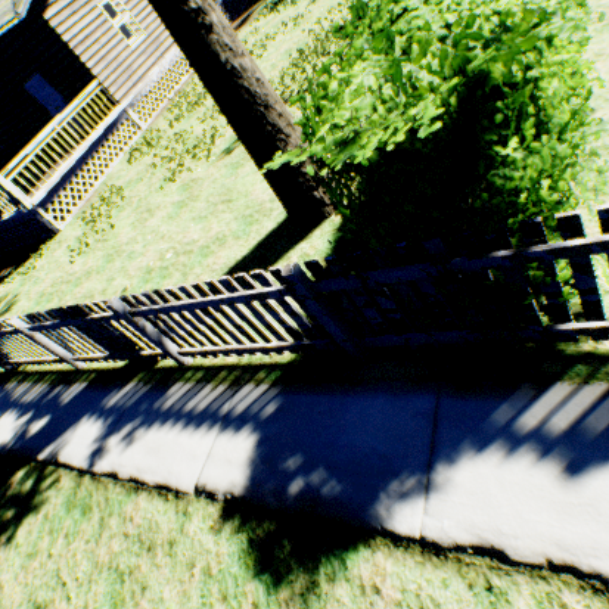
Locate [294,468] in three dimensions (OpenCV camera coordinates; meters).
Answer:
(-0.09, 1.37, 4.03)

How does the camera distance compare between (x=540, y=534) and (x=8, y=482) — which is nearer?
(x=540, y=534)

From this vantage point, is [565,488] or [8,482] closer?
[565,488]

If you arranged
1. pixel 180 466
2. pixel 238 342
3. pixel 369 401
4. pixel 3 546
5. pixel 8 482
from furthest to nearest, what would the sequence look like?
1. pixel 8 482
2. pixel 3 546
3. pixel 238 342
4. pixel 180 466
5. pixel 369 401

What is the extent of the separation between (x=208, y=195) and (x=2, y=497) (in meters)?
5.91

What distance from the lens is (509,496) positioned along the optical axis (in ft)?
9.95

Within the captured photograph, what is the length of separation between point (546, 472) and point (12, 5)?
1705 centimetres

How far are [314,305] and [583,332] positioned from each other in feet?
6.40

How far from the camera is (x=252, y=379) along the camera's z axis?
498cm

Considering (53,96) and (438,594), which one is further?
(53,96)

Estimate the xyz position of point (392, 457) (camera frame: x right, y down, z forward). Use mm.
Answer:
(664, 1151, 3610)

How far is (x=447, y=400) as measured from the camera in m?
3.66

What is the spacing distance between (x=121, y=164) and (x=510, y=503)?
14900 mm

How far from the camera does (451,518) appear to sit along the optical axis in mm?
3131

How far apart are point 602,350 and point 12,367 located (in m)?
9.38

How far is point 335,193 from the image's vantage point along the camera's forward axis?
10.2 ft

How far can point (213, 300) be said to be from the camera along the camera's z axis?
445cm

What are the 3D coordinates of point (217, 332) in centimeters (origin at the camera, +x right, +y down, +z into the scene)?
(-94, 29, 508)

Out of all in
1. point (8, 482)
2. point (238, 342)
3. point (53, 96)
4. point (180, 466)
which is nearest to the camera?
point (180, 466)

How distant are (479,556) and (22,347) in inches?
292

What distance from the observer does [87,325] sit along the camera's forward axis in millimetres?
6077

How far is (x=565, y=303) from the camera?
3039 millimetres

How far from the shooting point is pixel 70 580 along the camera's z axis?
15.1 ft
